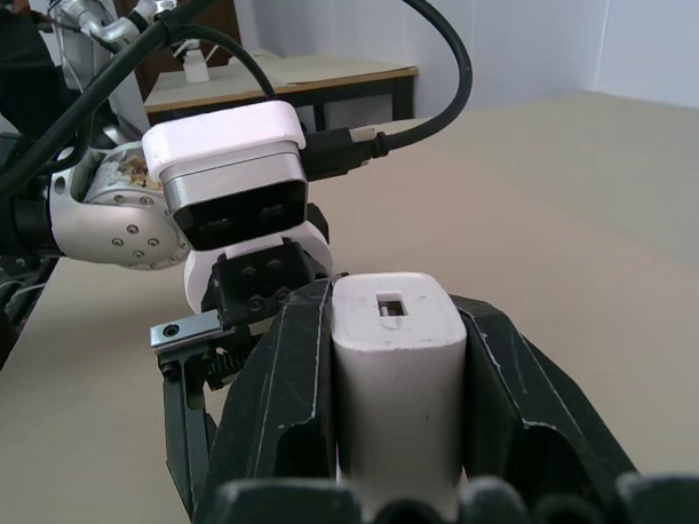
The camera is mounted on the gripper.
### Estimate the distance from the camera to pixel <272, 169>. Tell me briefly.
135 mm or so.

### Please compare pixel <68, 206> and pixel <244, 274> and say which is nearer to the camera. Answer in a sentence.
Pixel <244, 274> is the nearer one.

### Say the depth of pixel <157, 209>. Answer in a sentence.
Its depth is about 229 mm.

